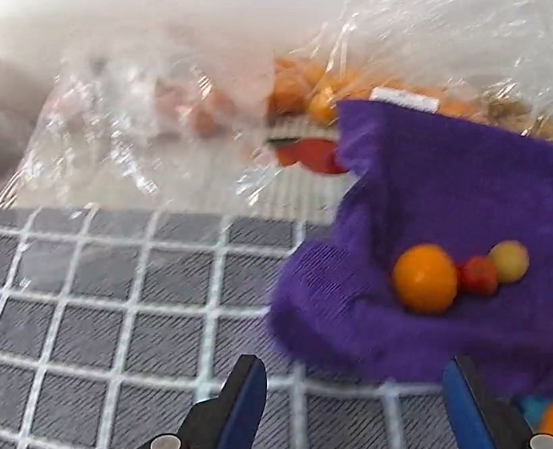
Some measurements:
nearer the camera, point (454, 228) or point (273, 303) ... point (273, 303)
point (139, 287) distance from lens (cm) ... 20.7
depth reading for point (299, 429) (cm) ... 15.0
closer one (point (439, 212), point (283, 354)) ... point (283, 354)
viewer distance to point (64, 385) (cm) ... 16.6
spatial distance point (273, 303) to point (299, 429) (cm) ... 5.4
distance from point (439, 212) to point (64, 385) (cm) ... 23.8
